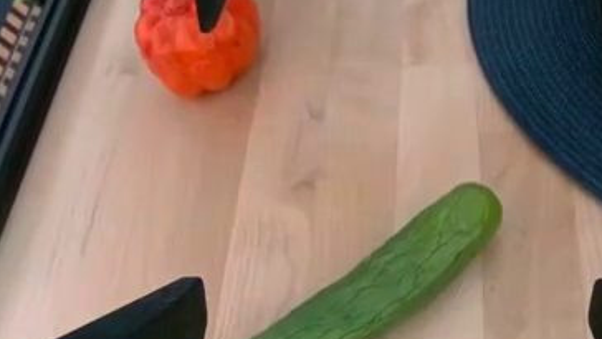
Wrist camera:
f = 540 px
Q: How far am I from the cucumber seen at (361, 295), measured at the fingertips, in mm?
A: Right now, the cucumber seen at (361, 295) is 137 millimetres from the gripper tips.
